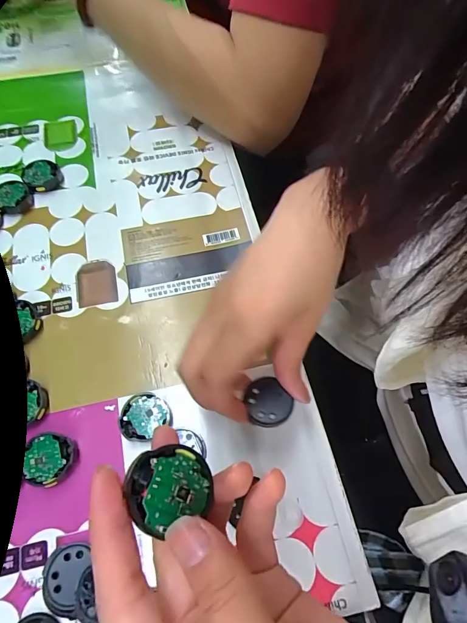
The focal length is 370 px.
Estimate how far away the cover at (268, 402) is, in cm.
21.5
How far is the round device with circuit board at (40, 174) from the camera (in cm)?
32.2
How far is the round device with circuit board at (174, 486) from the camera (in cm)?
13.1
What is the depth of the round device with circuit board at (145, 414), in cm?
23.8
